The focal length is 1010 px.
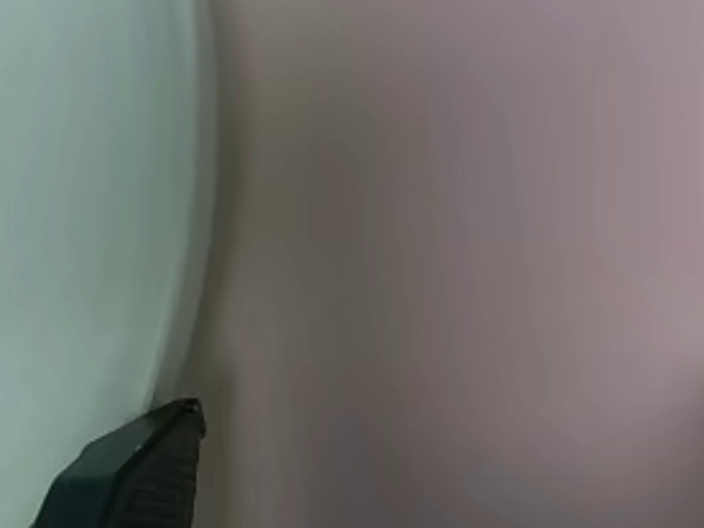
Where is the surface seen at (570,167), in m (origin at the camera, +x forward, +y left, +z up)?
(0.141, -0.031, 0.013)

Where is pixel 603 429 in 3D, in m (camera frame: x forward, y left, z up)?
(0.137, -0.035, -0.023)

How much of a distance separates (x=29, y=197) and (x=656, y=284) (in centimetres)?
10.5

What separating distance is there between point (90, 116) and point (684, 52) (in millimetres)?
95

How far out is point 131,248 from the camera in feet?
0.550

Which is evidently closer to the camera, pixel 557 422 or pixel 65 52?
pixel 557 422

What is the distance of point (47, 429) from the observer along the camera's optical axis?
0.173m

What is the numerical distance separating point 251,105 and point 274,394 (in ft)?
0.148

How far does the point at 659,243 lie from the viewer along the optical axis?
135mm

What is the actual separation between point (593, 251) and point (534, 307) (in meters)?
0.011

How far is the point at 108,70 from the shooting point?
170 mm

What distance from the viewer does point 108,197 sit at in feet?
0.557

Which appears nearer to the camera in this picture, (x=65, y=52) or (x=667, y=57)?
(x=667, y=57)

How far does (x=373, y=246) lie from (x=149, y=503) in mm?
58

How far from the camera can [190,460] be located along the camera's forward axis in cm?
12.3

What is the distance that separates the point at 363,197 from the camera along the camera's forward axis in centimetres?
15.2

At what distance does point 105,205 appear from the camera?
0.170 meters

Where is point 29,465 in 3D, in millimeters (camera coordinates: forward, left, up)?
(174, 56, -35)

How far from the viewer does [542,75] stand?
5.63 inches
